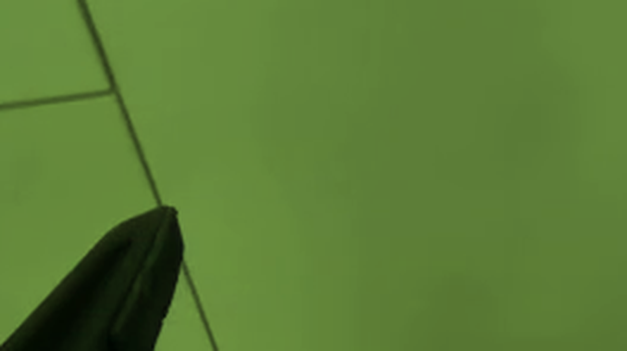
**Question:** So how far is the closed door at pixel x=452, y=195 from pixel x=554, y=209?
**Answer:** Estimated: 55 mm.

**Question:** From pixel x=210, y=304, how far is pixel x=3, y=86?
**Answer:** It comes to 141 mm.

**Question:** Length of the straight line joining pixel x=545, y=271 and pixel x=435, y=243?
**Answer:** roughly 69 mm

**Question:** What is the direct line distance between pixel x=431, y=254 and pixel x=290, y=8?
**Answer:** About 149 mm apart.

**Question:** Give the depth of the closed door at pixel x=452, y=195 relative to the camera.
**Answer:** Roughly 348 mm.

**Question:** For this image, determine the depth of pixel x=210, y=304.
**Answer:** The depth is 381 mm.

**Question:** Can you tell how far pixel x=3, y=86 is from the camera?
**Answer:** 289 mm, roughly.

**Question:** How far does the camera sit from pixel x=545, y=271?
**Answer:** It's about 393 mm away.

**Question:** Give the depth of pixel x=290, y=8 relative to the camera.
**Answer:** Roughly 277 mm.

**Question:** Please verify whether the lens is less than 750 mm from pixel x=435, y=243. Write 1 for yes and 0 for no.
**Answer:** 1

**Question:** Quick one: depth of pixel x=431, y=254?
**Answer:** I'd say 374 mm.

